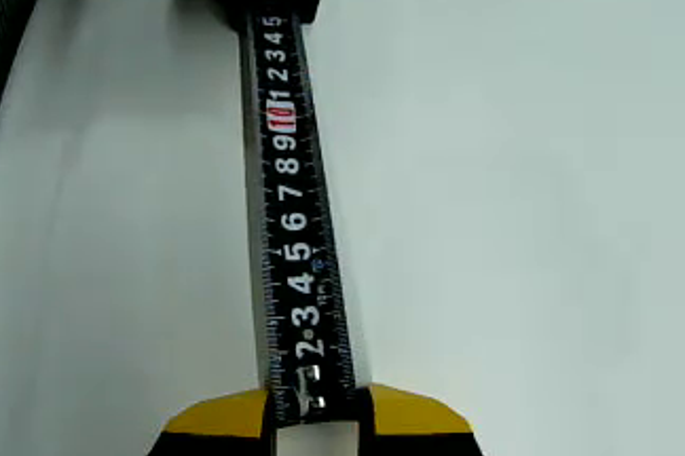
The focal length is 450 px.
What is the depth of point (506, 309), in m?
0.138
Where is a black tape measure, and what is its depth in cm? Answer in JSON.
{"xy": [309, 368], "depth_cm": 11.2}
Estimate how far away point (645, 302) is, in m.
0.135
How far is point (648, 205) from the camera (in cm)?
15.2
